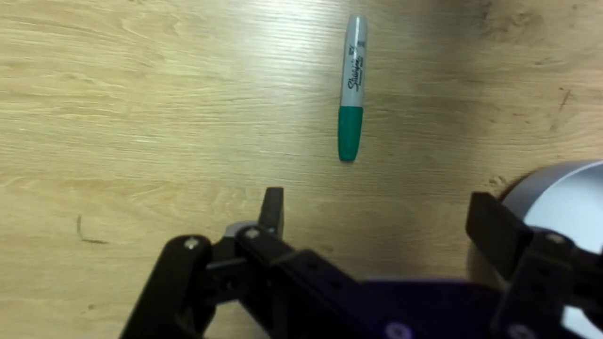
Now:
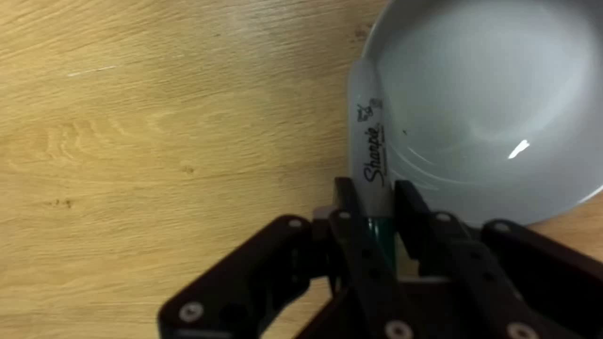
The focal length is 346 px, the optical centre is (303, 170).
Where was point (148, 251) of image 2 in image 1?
hidden
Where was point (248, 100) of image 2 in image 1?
[394, 210]
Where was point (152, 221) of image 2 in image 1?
hidden
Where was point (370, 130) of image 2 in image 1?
moved
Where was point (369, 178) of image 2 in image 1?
moved
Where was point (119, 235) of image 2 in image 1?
hidden
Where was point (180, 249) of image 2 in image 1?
hidden
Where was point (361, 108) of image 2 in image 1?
moved
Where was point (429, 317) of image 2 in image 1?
on the gripper
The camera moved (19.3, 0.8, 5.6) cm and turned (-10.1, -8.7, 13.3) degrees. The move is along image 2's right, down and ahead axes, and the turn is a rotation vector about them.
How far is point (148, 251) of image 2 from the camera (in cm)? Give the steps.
Match in image 1: hidden, so can't triangulate
Depth ~ 33.6 cm
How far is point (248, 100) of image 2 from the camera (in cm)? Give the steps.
Match in image 1: (394, 210)
Lens distortion: small
Corrected for the turn = (394, 210) rotated by (10.1, 8.7, -13.3) degrees = (453, 120)
Disparity in x = 453 - 248 = 205 px
Pixels from centre = 453 - 303 = 150 px
Depth = (focal length * move right - pixels from centre * move ahead) / disparity = (346 * 19.3 - 150 * 5.6) / 205 = (6677.8 - 840) / 205 = 5837.8 / 205 = 28.5 cm
